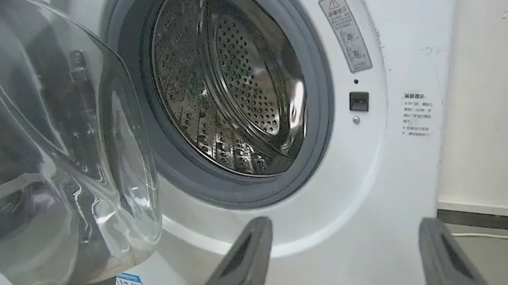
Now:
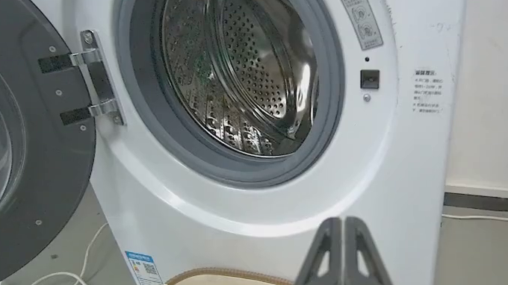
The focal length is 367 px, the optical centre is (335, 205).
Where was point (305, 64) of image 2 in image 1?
[298, 81]
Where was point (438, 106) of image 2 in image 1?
[428, 129]
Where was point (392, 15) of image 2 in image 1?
[381, 38]
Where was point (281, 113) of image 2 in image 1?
[274, 130]
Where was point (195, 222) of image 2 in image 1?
[183, 243]
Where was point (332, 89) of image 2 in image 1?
[321, 110]
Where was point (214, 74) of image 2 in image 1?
[206, 91]
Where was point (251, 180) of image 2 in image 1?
[240, 200]
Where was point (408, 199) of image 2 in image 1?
[399, 222]
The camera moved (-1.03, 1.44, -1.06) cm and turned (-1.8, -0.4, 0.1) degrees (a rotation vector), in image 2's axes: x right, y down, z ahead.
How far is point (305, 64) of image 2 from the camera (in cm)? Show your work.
Match in image 1: (298, 81)
Lens distortion: small
Corrected for the turn = (298, 81) rotated by (1.8, 0.4, -0.1) degrees = (300, 68)
Parallax in x = 300 - 305 = -5 px, too small to triangulate
Depth ≈ 80.1 cm
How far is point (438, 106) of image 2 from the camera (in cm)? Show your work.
Match in image 1: (428, 129)
Lens distortion: small
Corrected for the turn = (428, 129) rotated by (1.8, 0.4, -0.1) degrees = (431, 117)
Parallax in y = 117 - 106 = 11 px
Pixels from centre = 117 - 205 = -88 px
Depth = (focal length · move down - pixels from centre · move ahead) / parallax = (367 · 1.44 - (-88) · (-1.06)) / 11 = (528.48 - 93.28) / 11 = 435.2 / 11 = 39.6 cm
